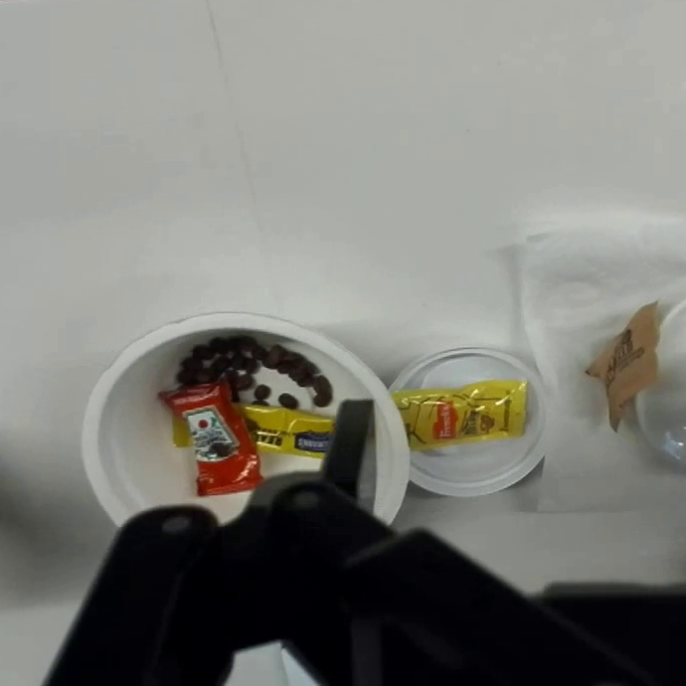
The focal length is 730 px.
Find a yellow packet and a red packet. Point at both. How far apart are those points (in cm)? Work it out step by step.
Yellow packet: at (473, 414), depth ≈ 37.9 cm
Red packet: at (199, 404), depth ≈ 36.4 cm
Difference across the image ≈ 13.8 cm
Depth difference = 37.9 - 36.4 = 1.5 cm
Straight-line distance = √(difference across the image² + depth difference²) = √(13.8² + 1.5²) = 13.9 cm
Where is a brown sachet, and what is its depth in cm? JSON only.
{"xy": [623, 366], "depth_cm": 36.7}
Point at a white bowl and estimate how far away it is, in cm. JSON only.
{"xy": [141, 470], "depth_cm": 35.4}
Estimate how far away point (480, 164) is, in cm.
34.0
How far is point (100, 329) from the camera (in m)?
0.371
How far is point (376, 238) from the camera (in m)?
0.354
